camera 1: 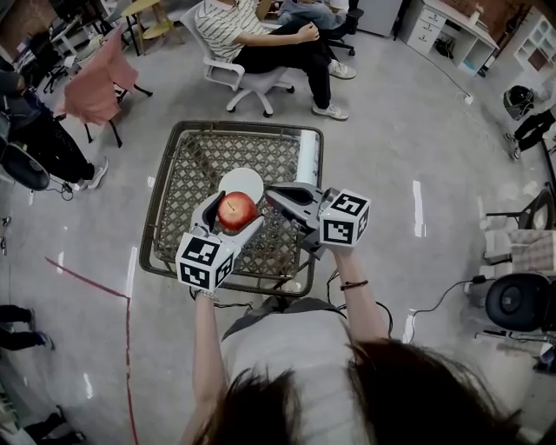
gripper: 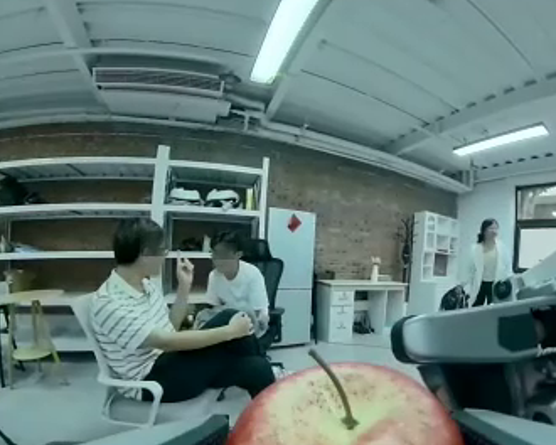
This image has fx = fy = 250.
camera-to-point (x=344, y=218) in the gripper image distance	3.7 meters.
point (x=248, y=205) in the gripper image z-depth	2.7 meters.
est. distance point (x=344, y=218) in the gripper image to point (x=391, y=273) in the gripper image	1.3 meters.
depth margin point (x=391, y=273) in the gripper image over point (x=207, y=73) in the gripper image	1.3 meters.
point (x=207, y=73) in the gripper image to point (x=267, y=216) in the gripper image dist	1.6 meters.
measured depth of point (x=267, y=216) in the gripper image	2.9 meters.
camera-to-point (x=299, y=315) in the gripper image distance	2.7 meters.
